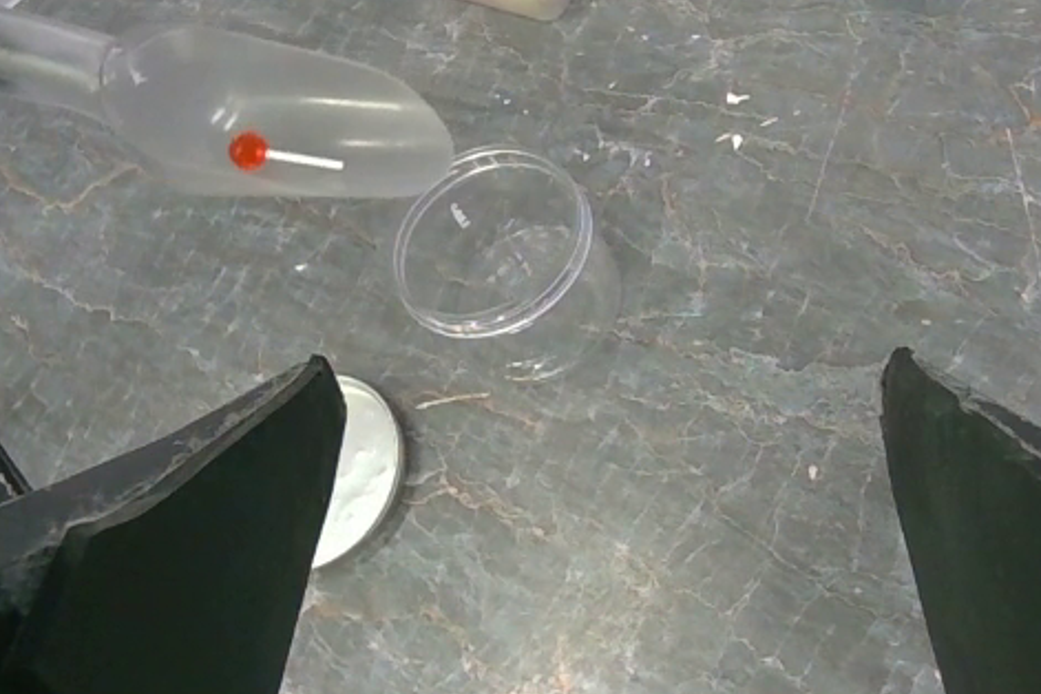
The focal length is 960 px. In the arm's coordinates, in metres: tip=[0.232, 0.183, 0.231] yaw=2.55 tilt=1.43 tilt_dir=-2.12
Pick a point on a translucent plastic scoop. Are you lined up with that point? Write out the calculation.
Translucent plastic scoop: at (255, 118)
Where the gripper would land if it went straight down: (776, 634)
Error right in the picture ≈ -0.154 m
Error up in the picture ≈ 0.156 m
Picture right, in the arm's axes = (cos(yaw), sin(yaw)) = (cos(2.55), sin(2.55)) = (-0.830, 0.558)
Picture up, in the arm's axes = (-sin(yaw), cos(yaw)) = (-0.558, -0.830)
Move = error right * picture right + error up * picture up = -0.154 * (-0.830, 0.558) + 0.156 * (-0.558, -0.830) = (0.041, -0.215) m
New position = tip + move = (0.232, 0.183) + (0.041, -0.215) = (0.273, -0.032) m
Distance to move = sqrt(0.041^2 + (-0.215)^2) = 0.219 m
Lined up (within 0.02 m)? 0.219 >= 0.02, so no
